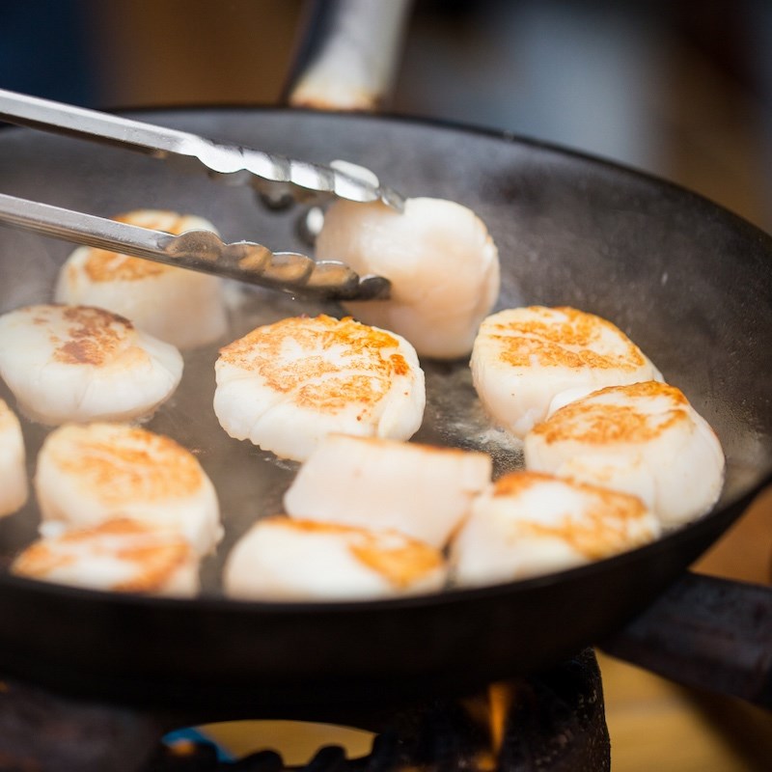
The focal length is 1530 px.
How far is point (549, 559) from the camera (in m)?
0.289
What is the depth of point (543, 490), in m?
0.306
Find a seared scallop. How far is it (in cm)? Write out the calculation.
Position in the image: (329, 564)
Endpoints: (227, 560), (445, 565)
Span in pixels = sqrt((445 - 227)**2 + (565 - 560)**2) = 218 px
Physical span ~ 4.1 cm
Distance = focal length * physical span / span in pixels = 1530 * 4.1 / 218 = 28.8 cm
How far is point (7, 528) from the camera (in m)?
0.323
